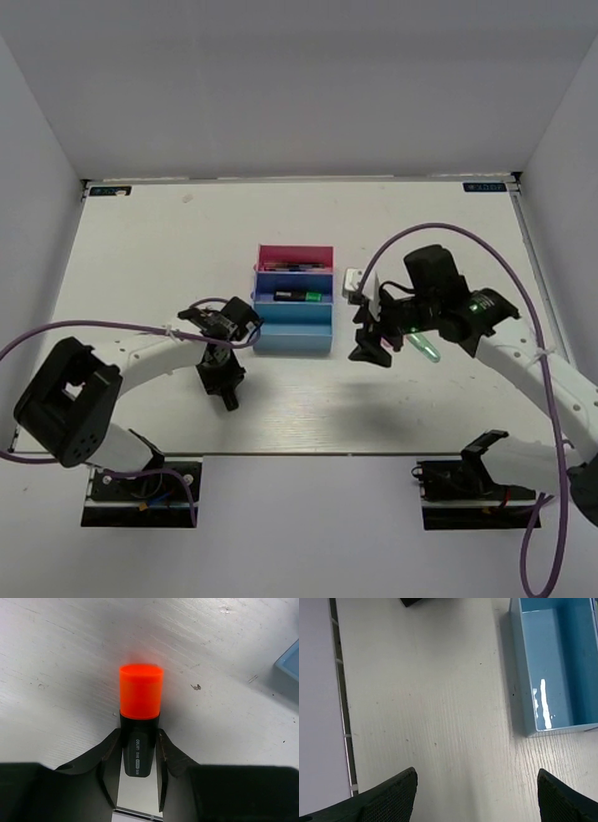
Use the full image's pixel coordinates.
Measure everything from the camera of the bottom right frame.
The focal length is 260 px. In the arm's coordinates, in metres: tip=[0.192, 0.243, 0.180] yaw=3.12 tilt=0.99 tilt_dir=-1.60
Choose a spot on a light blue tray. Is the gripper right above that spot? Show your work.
Light blue tray: pixel (553, 649)
Where the gripper would land: (479, 773)
Error right in the picture ~ 0.090 m
Error up in the picture ~ 0.155 m
Picture right, in the arm's axes = (cos(yaw), sin(yaw)) = (cos(3.12), sin(3.12)) = (-1.000, 0.022)
Picture up, in the arm's axes = (-sin(yaw), cos(yaw)) = (-0.022, -1.000)
Move = error right * picture right + error up * picture up = 0.090 * (-1.000, 0.022) + 0.155 * (-0.022, -1.000) = (-0.093, -0.153) m
New position = tip + move = (0.192, 0.243) + (-0.093, -0.153) = (0.099, 0.090) m
Distance to move = sqrt((-0.093)**2 + (-0.153)**2) = 0.179 m
Lined up (within 0.02 m)? 0.179 >= 0.02, so no
